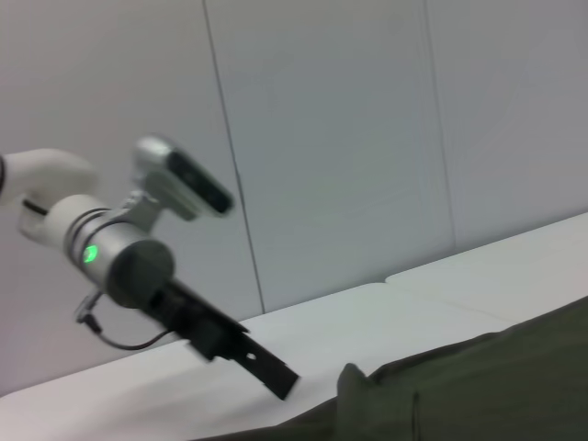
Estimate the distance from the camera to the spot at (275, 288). ~89.3 cm
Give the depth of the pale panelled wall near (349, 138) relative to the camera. ~92.3 cm
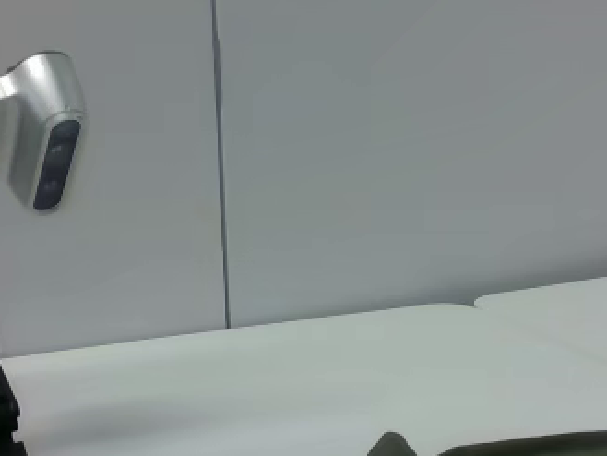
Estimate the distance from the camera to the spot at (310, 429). ~66.8 cm
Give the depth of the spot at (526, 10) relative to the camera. ~95.6 cm
